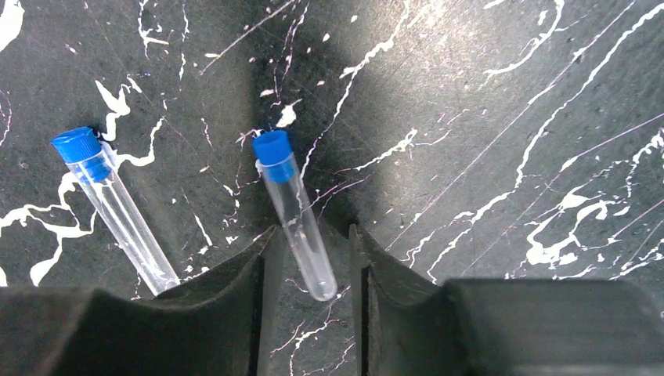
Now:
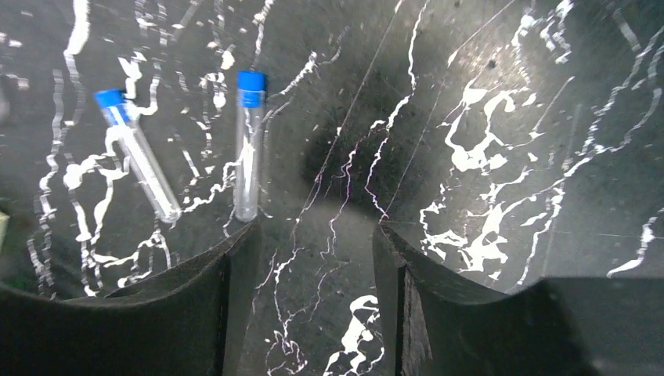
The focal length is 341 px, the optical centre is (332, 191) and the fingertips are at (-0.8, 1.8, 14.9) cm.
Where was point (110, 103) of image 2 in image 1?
[79, 158]
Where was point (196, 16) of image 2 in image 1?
[248, 48]
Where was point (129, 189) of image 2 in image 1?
[95, 250]
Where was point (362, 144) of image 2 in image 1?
[438, 232]
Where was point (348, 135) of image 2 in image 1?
[426, 223]
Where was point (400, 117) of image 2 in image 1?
[491, 212]
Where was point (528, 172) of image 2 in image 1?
[590, 269]
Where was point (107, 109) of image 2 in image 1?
[73, 161]
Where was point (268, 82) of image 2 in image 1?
[341, 154]
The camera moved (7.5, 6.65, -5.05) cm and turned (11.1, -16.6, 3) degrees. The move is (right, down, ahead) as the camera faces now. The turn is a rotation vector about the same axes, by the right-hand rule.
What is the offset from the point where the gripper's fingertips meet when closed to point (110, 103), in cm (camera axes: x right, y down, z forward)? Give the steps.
Same point in image 1: (79, 158)
Lens distortion: small
Corrected for the turn = (79, 158) rotated by (-11.1, 16.6, -3) degrees = (208, 234)
Parallax in y = 234 - 103 = 131 px
Pixels from centre = 234 - 191 = 43 px
Depth = (focal length × move down - pixels from centre × move ahead) / parallax = (341 × 6.65 - 43 × (-5.05)) / 131 = (2267.65 - (-217.15)) / 131 = 2484.8 / 131 = 19.0 cm
Right of the camera ≈ -12.5 cm
Down from the camera ≈ -5.0 cm
Offset = (right, down, depth) - fingertips = (-12.5, -5.0, 19.0) - (-0.8, 1.8, 14.9) = (-11.7, -6.8, 4.1) cm
Would closing now pinch that exact spot? no
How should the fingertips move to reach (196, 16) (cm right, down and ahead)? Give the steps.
Same point in image 1: (248, 48)
Lens distortion: small
Corrected for the turn = (248, 48) rotated by (-11.1, 16.6, -3) degrees = (345, 126)
Parallax in x = 345 - 196 = 149 px
Pixels from centre = 345 - 332 = 13 px
Depth = (focal length × move right - pixels from centre × move ahead) / parallax = (341 × 7.5 - 13 × (-5.05)) / 149 = (2557.5 - (-65.65)) / 149 = 2623.15 / 149 = 17.6 cm
Right of the camera ≈ -7.2 cm
Down from the camera ≈ -9.1 cm
Offset = (right, down, depth) - fingertips = (-7.2, -9.1, 17.6) - (-0.8, 1.8, 14.9) = (-6.4, -10.9, 2.7) cm
Would closing now pinch that exact spot? no
